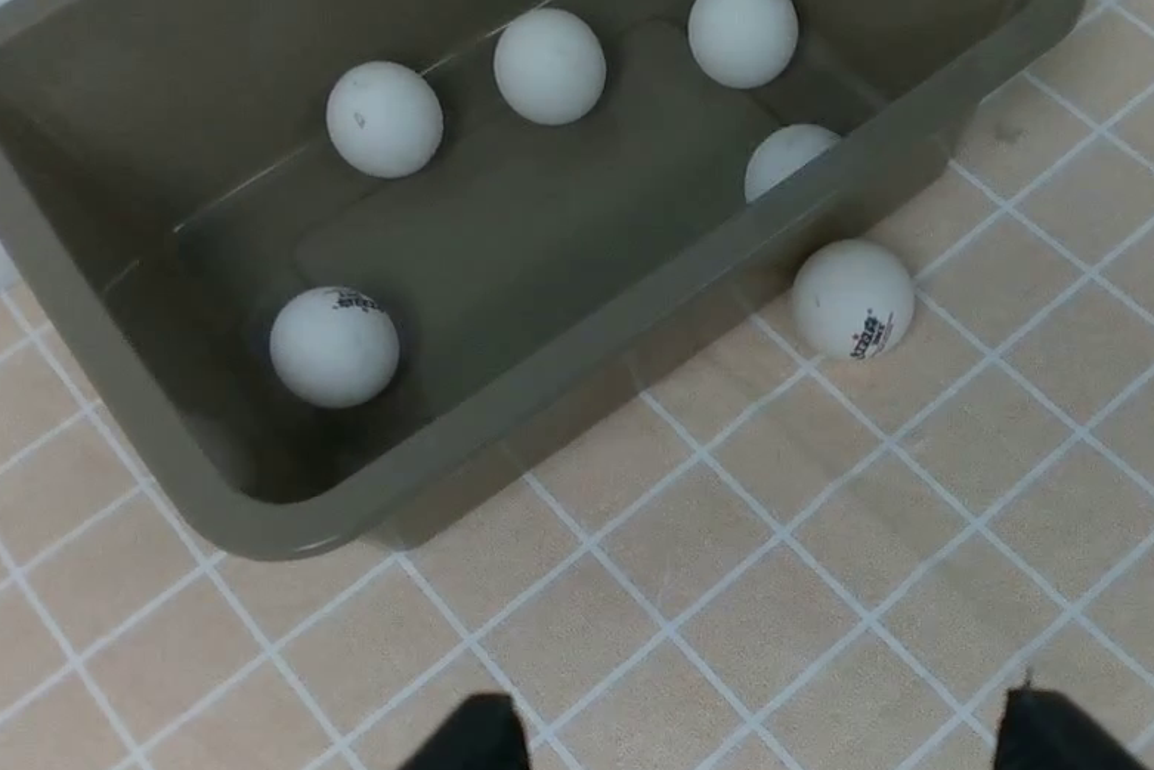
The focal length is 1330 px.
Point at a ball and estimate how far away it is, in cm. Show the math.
Position in the image: (745, 28)
Opposite edges: (687, 30), (798, 30)
Apparent size = 798 - 687 = 111 px
Physical size ≈ 4.1 cm
Depth = focal length * physical size / apparent size = 1330 * 4.1 / 111 = 49.1 cm
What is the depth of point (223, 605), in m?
0.425
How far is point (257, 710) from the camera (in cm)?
40.9
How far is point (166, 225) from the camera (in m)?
0.485
